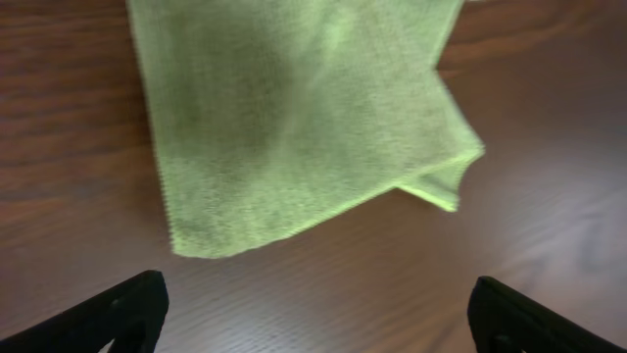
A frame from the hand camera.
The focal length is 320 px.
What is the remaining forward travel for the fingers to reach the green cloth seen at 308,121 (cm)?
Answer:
13.5cm.
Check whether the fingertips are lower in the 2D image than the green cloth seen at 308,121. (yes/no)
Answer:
Yes.
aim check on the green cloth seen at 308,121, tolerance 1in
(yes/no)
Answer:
Yes.
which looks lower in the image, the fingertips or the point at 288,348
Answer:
The point at 288,348.
